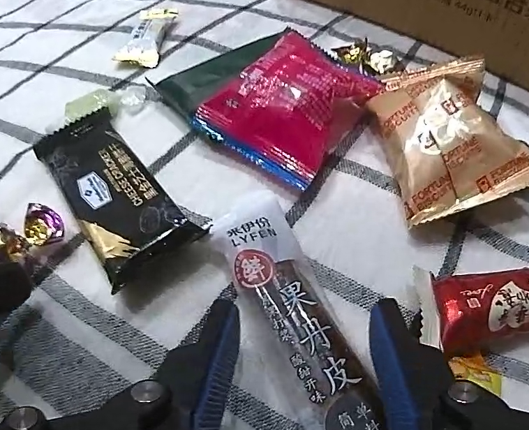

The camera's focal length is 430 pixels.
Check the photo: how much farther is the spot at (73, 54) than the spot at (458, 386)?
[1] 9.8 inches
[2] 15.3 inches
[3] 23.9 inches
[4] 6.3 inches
[4]

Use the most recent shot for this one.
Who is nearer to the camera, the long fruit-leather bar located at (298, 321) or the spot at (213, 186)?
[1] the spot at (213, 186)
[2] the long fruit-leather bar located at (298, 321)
[2]

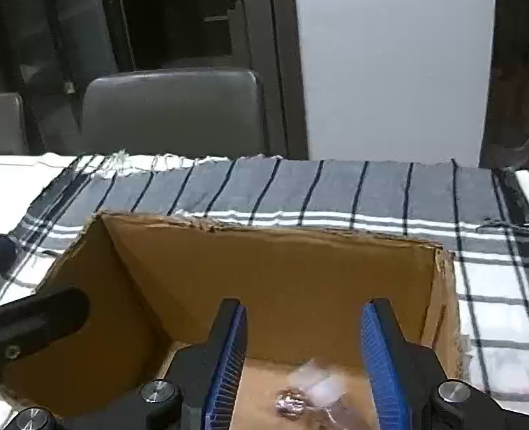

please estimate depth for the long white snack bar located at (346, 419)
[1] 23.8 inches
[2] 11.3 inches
[2]

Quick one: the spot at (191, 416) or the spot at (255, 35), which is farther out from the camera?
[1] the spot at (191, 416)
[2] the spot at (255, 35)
[2]

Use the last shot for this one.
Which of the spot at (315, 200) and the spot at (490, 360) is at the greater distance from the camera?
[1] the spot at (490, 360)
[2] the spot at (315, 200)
[2]

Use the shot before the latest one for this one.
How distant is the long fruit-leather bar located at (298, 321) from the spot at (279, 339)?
0.3 inches

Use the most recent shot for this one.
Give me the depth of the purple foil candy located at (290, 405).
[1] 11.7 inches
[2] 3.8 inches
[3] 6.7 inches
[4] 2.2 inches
[1]

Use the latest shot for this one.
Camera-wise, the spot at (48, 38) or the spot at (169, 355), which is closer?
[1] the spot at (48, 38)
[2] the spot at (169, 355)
[2]

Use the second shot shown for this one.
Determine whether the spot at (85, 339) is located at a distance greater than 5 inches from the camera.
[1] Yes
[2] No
[1]

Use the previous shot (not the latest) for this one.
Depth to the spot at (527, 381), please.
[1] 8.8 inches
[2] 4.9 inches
[2]

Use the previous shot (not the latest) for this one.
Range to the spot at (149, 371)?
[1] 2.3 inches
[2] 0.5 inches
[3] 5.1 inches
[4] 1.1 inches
[3]

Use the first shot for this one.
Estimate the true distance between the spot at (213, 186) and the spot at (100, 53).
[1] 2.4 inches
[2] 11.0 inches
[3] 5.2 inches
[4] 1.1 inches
[3]

